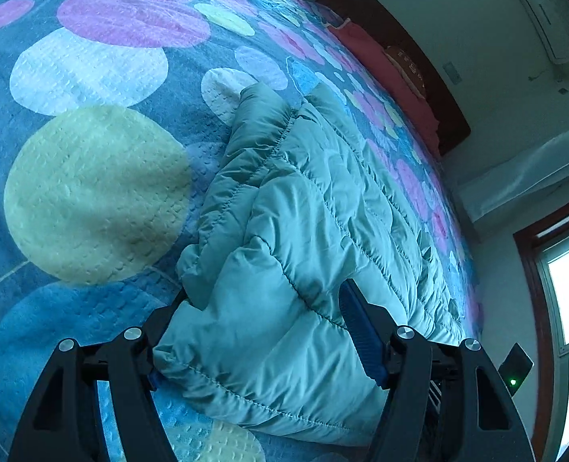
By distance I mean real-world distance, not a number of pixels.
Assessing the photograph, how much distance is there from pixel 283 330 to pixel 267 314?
11mm

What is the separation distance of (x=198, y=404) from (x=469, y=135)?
7.084ft

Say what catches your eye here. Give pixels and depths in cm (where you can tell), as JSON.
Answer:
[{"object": "window", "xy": [567, 283]}, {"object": "quilted jacket", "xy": [311, 219], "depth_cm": 11.2}, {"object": "bed", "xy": [86, 187], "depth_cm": 9.0}, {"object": "headboard", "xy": [413, 44], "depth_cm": 112.9}]

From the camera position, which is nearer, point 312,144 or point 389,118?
point 312,144

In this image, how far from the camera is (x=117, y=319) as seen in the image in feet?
0.28

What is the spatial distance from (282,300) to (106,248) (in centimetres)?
8.2

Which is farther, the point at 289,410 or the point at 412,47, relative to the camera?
the point at 412,47

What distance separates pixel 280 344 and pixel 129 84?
175 mm

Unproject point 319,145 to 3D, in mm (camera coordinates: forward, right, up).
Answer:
(143, 22, 51)

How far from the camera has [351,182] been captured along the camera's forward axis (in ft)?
0.50

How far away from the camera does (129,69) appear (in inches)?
4.74

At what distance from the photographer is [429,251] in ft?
0.85

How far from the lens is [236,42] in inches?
8.91

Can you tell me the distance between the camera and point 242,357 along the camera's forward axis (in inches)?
3.12

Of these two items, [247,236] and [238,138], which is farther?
[238,138]

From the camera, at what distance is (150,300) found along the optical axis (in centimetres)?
10.0

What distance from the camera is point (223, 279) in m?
0.09

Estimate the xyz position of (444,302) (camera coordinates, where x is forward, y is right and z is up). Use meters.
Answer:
(0.324, 0.254, -0.114)
